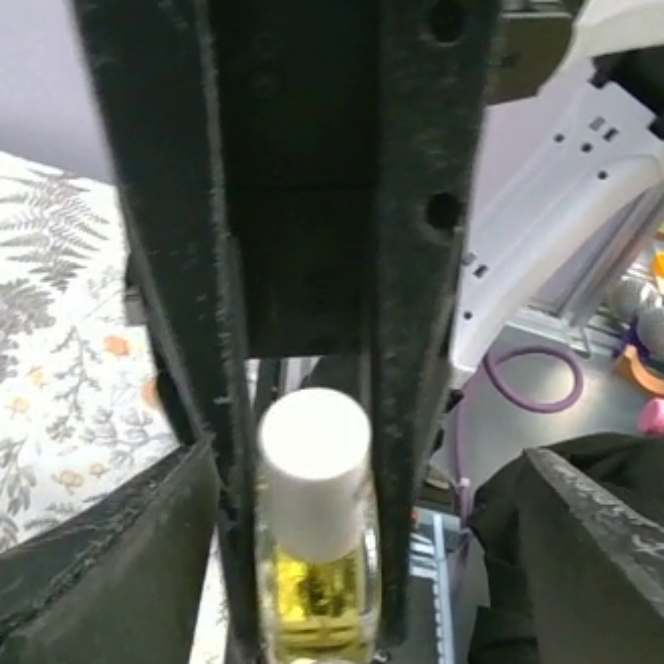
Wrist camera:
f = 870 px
[request] If you crop this photo from the bottom edge upward, is the white cap seen at (313,428) the last of the two to be cut away, compared with the bottle seen at (319,582)?
[reply] yes
[request] If the picture loses rows of pixels from its top, does the white cap seen at (313,428) outlast the bottle seen at (319,582)?
[reply] no
